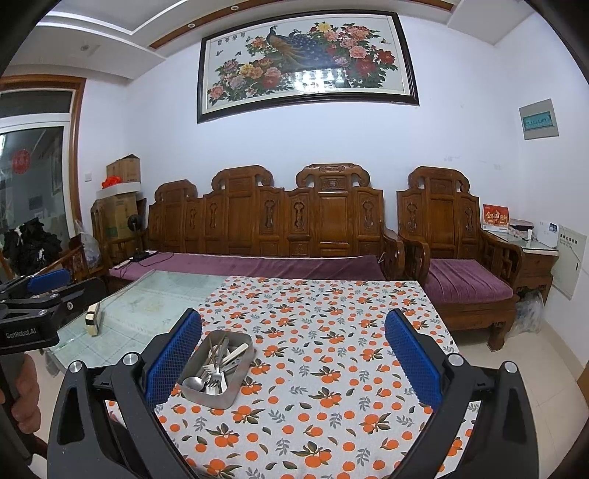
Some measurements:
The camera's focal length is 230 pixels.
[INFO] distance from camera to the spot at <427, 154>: 134.7 cm
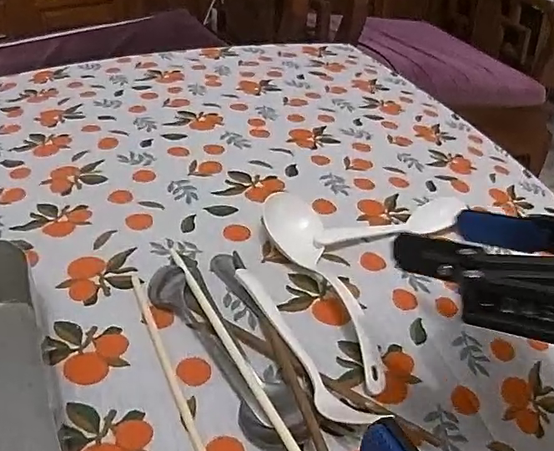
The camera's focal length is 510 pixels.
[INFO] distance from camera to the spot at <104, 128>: 52.2 cm
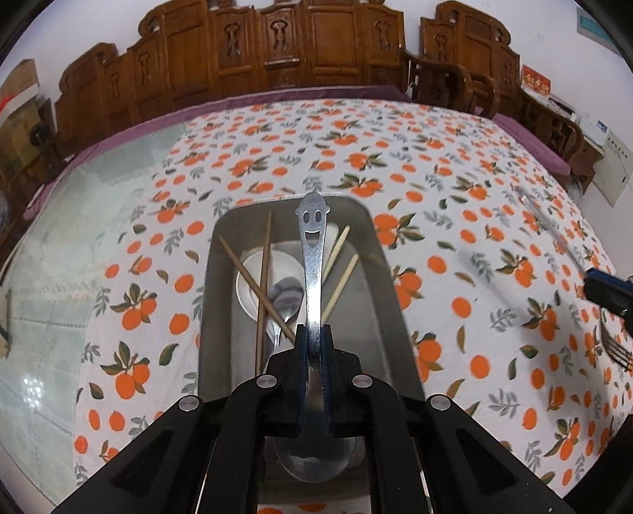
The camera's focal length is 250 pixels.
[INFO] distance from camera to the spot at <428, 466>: 4.9 cm
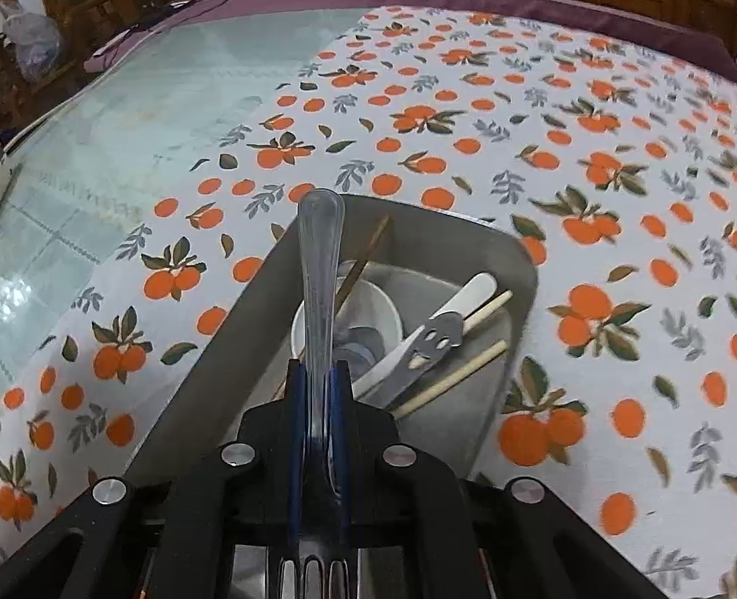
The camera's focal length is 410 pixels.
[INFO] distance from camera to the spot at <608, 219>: 24.8 cm
